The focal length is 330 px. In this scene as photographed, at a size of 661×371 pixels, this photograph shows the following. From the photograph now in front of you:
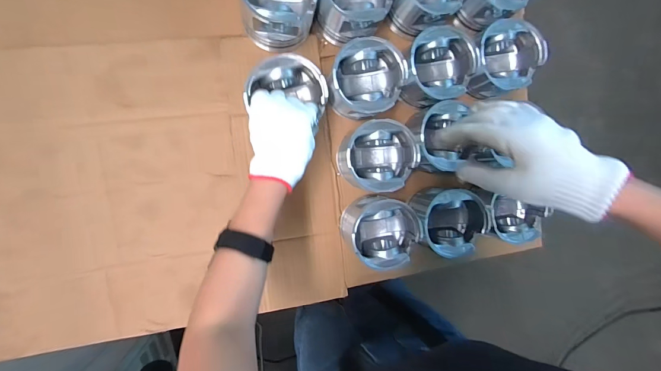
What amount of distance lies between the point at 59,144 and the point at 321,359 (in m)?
0.595

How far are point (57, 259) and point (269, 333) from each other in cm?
108.2

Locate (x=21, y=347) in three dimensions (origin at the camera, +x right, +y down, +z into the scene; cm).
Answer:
(-47.1, 24.7, 50.8)

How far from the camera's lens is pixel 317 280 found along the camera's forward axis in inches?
23.00

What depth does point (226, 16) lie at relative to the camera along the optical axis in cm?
55.7

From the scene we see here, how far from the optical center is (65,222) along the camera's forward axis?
0.526 meters

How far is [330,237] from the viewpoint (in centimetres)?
58.3

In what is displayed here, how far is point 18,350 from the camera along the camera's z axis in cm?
50.7

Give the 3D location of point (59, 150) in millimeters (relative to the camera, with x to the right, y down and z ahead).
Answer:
(-418, -53, 513)

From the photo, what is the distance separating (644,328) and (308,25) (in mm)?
1758

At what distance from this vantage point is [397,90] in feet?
1.696

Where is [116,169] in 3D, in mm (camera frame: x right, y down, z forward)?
(-336, -26, 524)

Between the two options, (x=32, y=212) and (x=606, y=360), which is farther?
(x=606, y=360)

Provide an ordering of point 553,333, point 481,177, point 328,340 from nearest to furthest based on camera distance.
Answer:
point 481,177 → point 328,340 → point 553,333

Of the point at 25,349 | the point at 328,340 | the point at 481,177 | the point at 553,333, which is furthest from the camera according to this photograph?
the point at 553,333

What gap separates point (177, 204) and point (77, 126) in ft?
0.608

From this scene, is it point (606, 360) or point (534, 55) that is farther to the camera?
point (606, 360)

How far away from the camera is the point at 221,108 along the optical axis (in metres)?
0.534

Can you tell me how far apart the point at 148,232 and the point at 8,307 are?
22.8cm

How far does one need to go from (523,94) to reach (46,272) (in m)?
0.875

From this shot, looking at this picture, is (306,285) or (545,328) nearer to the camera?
(306,285)

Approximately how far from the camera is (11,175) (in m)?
0.507

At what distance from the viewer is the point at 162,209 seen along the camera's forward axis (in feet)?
1.787
